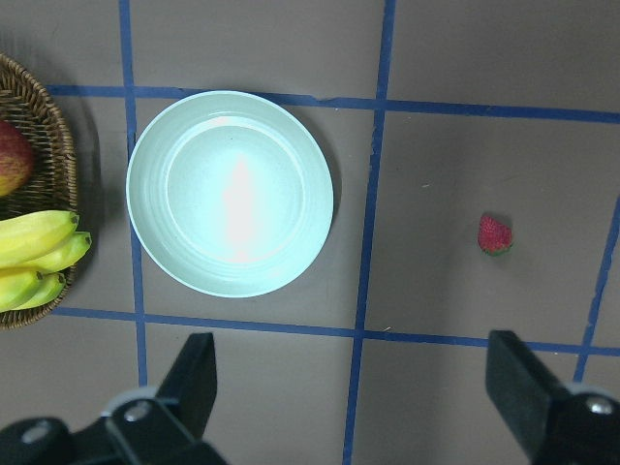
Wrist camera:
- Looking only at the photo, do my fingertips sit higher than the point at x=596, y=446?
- Yes.
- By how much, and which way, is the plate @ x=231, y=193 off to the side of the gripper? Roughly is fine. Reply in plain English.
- 0.10 metres left, roughly.
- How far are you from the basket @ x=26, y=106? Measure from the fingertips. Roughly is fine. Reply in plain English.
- It's 0.43 metres.
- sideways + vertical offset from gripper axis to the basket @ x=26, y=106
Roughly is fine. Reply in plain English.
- To line the gripper up with the basket @ x=26, y=106 in its own frame, it should move 0.30 metres left and 0.10 metres up.
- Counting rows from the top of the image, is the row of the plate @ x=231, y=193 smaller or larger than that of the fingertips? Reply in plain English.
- The row number is smaller for the plate @ x=231, y=193.
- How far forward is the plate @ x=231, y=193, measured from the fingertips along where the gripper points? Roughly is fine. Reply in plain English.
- It's 0.29 metres.
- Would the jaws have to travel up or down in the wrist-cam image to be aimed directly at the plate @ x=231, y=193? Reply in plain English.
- Shift up, then it points at the plate @ x=231, y=193.
